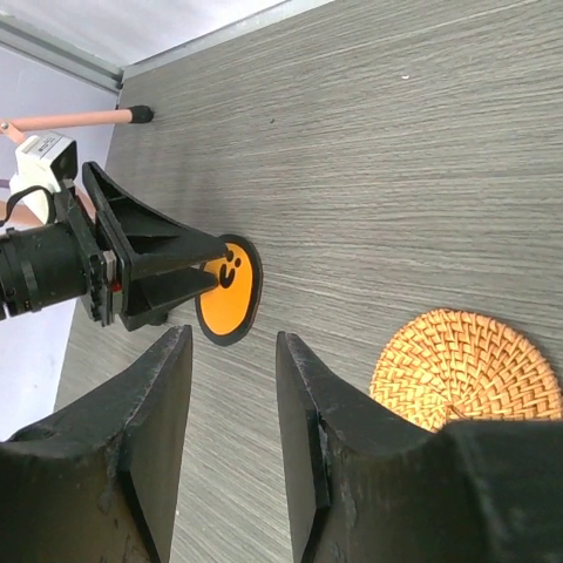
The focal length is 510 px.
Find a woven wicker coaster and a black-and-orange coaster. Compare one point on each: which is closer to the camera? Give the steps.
Woven wicker coaster: at (465, 367), depth ≈ 25.2 cm
Black-and-orange coaster: at (229, 294), depth ≈ 40.5 cm
Compare the depths: 25.2 < 40.5
Closer to the camera: woven wicker coaster
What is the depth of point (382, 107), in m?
0.324
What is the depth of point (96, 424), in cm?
7.8
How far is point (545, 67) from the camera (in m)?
0.251
